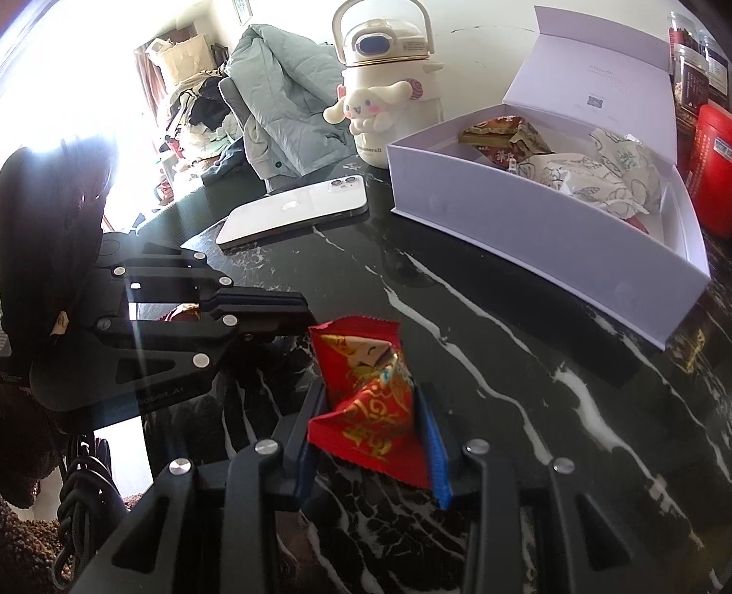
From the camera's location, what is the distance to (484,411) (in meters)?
0.118

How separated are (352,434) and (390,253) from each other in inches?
5.34

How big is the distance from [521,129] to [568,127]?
0.123m

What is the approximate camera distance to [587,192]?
152mm

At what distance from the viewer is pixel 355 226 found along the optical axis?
0.232 meters

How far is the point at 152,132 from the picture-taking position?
2241mm

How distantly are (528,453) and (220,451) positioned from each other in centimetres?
15.0

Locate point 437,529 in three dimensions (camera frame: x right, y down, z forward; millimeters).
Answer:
(28, 91, 88)

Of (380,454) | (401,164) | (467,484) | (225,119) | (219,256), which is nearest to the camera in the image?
(467,484)

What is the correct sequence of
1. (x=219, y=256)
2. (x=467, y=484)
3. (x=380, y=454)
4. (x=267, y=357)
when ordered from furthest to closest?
1. (x=219, y=256)
2. (x=267, y=357)
3. (x=380, y=454)
4. (x=467, y=484)

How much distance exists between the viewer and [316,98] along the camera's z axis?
687 millimetres

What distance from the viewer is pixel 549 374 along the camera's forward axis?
4.78 inches

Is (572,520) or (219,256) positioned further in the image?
(219,256)

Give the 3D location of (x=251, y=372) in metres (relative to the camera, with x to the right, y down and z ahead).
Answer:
(-0.066, 0.043, 0.157)

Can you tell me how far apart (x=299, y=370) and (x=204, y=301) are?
0.062m

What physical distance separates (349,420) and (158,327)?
0.284ft

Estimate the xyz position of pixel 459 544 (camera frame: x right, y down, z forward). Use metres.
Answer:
(0.037, 0.096, 0.081)

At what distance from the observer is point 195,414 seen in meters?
0.143

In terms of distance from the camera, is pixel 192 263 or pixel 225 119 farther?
pixel 225 119

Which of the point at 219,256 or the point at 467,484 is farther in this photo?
the point at 219,256

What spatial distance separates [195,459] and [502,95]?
828 millimetres

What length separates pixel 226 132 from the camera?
163.5cm

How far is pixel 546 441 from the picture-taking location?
10.1cm
